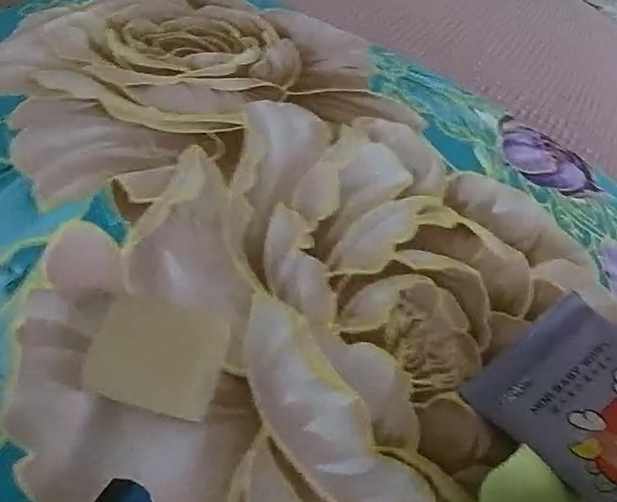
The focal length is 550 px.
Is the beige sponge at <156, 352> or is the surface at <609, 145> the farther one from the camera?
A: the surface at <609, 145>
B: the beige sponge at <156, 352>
A: the surface at <609, 145>
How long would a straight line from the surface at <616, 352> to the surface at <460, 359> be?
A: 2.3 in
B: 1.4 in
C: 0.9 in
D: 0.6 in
A: 2.3 in
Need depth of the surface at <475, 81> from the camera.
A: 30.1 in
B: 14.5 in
B: 14.5 in
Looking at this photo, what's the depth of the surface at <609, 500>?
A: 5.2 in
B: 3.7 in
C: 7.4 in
A: 5.2 in
